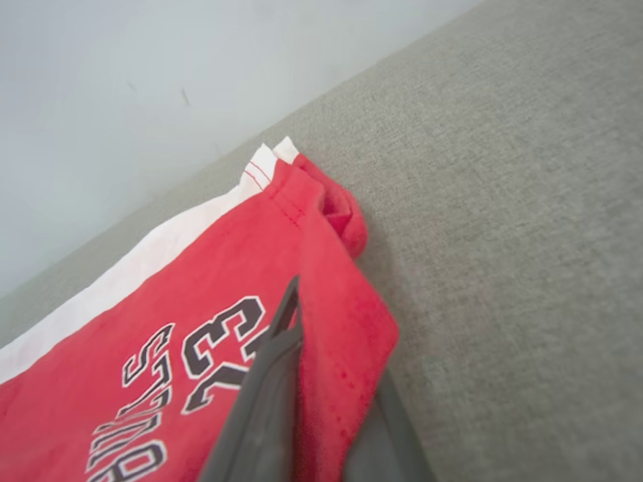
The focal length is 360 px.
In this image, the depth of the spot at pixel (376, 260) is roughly 11.7 cm.
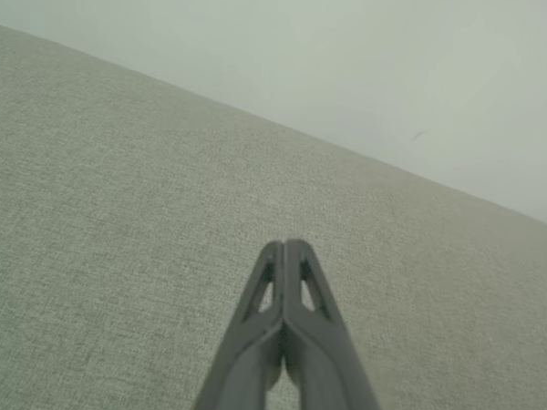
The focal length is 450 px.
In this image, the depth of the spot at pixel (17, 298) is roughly 19.9 cm.
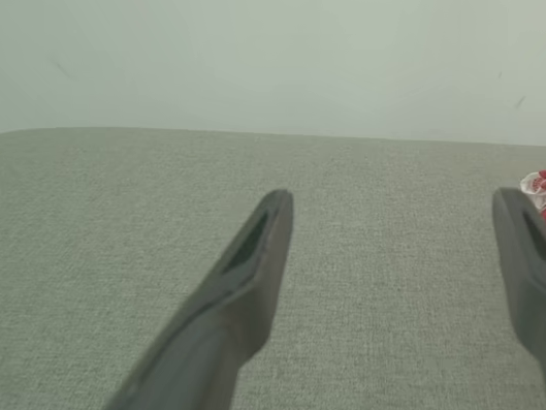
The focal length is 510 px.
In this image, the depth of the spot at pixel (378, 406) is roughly 23.3 cm.
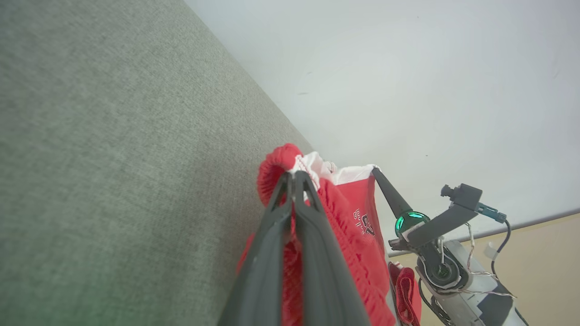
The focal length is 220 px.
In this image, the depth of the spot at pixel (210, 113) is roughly 17.3 cm.
